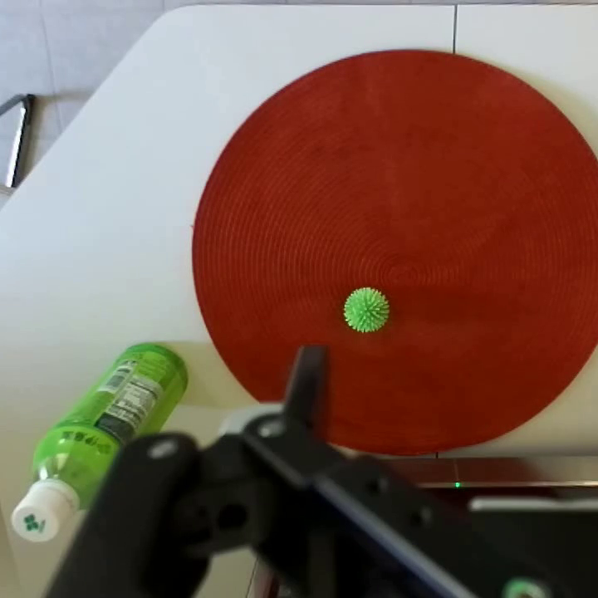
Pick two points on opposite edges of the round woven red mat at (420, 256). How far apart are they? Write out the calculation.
Physical size ≈ 37.2 cm
Endpoints: (225, 146), (591, 353)
Size in pixels = sqrt((591 - 225)^2 + (353 - 146)^2) = 420 px
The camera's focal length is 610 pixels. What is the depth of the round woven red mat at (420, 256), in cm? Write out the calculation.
Depth = focal length * physical size / size in pixels = 610 * 37.2 / 420 = 54.0 cm
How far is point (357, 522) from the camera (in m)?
0.085
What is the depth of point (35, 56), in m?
1.182
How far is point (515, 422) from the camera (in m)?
0.584
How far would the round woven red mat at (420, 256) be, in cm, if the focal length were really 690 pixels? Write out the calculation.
Depth = focal length * physical size / size in pixels = 690 * 37.2 / 420 = 61.1 cm
